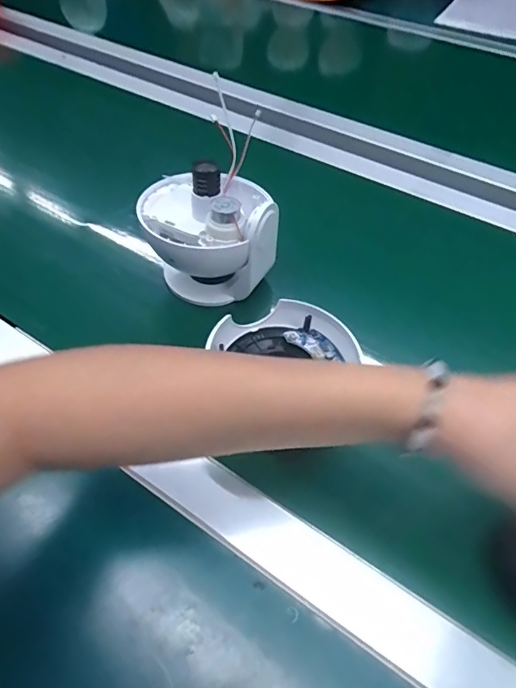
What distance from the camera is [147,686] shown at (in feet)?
0.829

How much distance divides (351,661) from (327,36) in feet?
4.544

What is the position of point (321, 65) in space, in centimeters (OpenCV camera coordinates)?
(17.6, -77.3, 128.2)

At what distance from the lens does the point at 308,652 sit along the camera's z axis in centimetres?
26.5

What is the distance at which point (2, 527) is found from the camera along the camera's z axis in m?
0.306

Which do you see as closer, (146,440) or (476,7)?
(146,440)

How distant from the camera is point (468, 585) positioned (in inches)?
13.45

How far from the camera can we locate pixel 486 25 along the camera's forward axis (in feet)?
3.007

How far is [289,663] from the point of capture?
26.2 centimetres

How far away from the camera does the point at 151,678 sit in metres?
0.255

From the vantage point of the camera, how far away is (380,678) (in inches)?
10.11

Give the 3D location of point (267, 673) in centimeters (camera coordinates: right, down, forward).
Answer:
(0.5, 18.5, 25.9)

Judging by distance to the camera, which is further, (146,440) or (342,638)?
(342,638)

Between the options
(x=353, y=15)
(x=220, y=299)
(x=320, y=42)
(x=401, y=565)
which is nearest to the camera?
(x=401, y=565)

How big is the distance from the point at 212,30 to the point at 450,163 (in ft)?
2.724

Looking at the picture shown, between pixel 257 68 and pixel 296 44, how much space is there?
4.78 inches

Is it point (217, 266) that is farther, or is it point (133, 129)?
point (133, 129)

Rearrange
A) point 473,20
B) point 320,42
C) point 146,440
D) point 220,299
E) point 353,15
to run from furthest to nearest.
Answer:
1. point 320,42
2. point 353,15
3. point 473,20
4. point 220,299
5. point 146,440

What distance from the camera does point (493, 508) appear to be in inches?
13.28

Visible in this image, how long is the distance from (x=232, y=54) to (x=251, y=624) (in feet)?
4.278

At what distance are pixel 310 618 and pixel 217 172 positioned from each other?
327 millimetres

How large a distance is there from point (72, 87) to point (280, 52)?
0.644m

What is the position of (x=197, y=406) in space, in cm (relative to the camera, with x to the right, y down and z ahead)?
(-2.7, 2.8, 20.8)
